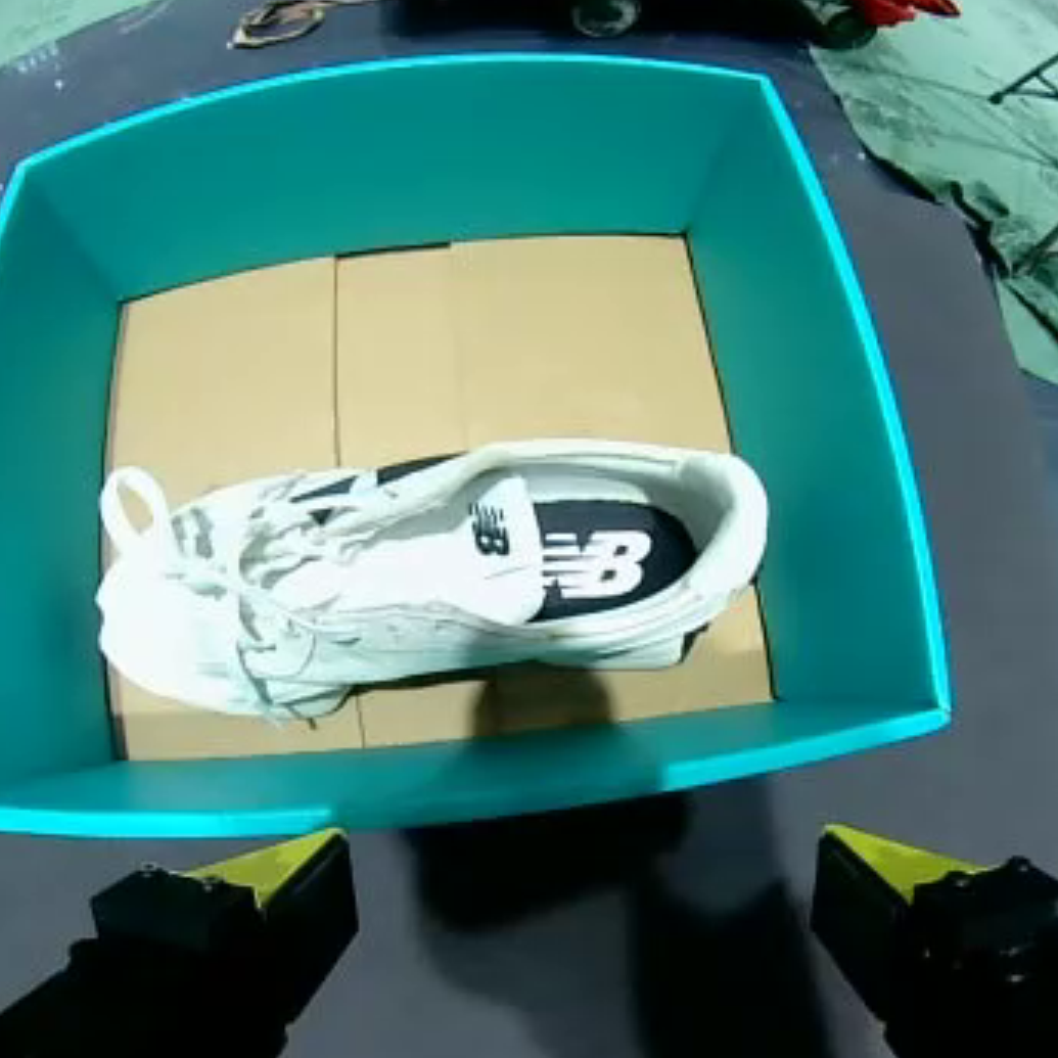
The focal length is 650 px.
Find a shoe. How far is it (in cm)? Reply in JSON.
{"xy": [581, 553], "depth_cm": 27.5}
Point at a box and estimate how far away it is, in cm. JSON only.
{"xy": [437, 154], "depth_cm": 25.8}
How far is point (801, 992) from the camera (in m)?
0.323
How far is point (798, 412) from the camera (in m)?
0.272
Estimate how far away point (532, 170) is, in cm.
28.1
